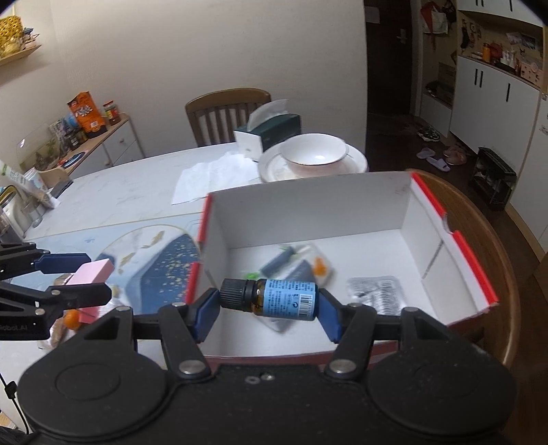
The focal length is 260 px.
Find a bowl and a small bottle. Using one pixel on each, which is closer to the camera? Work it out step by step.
Bowl: at (312, 153), depth: about 44.3 cm
Small bottle: at (280, 299), depth: about 13.9 cm
Comparison: 13.9 < 44.3
Closer: small bottle
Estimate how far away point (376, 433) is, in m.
0.033
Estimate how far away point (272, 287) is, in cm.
14.4
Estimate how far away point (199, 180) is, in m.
0.551
